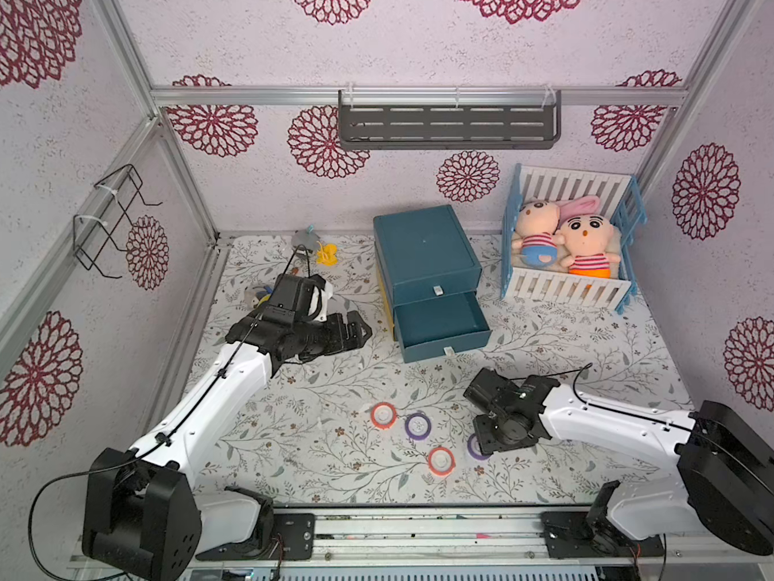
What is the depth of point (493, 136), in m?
0.965
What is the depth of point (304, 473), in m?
0.831
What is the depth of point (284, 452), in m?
0.853
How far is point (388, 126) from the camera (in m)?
0.958
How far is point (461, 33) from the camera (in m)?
0.867
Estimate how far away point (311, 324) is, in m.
0.714
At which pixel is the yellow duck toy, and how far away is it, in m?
(327, 255), 1.170 m
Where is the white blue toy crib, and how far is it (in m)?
(620, 199), 1.134 m
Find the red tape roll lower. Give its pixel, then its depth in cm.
(441, 462), 83.9 cm
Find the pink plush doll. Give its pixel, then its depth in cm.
(537, 221), 107.3 cm
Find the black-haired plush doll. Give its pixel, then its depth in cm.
(584, 231), 103.1 cm
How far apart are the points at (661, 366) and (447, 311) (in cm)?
50.9
